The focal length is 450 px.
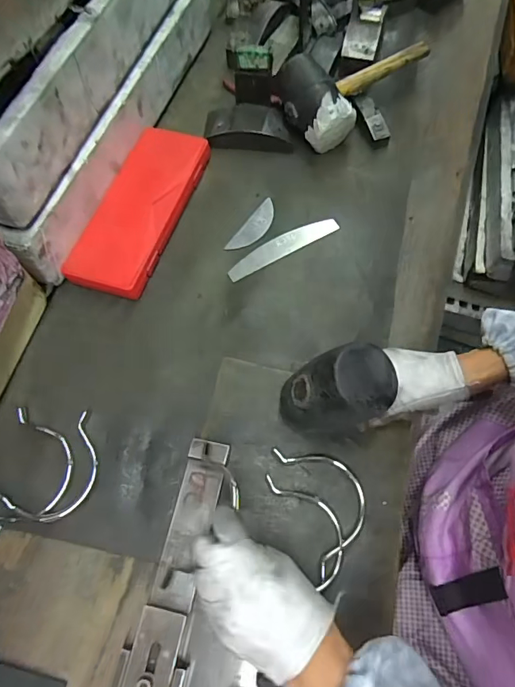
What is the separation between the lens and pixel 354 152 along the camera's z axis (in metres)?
0.638

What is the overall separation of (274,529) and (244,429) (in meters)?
0.104

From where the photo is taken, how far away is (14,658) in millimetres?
411

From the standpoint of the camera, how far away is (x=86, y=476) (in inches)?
18.37

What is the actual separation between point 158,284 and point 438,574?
0.440 m

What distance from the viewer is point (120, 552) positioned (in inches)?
17.42

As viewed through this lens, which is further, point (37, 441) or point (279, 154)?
point (279, 154)

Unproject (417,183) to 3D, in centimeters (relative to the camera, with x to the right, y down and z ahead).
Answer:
(22.6, -22.6, 62.3)

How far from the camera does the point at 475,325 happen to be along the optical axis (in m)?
1.260

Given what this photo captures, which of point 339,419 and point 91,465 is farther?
point 91,465

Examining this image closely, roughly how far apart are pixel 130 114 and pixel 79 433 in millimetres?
408

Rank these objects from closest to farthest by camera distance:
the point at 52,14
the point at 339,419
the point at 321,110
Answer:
the point at 339,419 < the point at 52,14 < the point at 321,110

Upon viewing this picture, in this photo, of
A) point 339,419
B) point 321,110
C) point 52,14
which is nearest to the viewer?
point 339,419

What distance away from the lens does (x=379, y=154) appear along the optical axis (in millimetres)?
638

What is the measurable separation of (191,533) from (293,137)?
1.729ft

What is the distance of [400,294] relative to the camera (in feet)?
1.789

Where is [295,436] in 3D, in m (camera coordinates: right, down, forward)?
(0.040, 0.098, 0.477)

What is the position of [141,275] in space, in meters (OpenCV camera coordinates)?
(-0.137, -0.081, 0.534)

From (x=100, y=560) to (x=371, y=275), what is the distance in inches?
16.96

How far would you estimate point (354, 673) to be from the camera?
30.3 centimetres

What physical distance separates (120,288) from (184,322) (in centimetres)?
8.3

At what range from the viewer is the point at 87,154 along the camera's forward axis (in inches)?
21.17

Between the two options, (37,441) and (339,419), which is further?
(37,441)
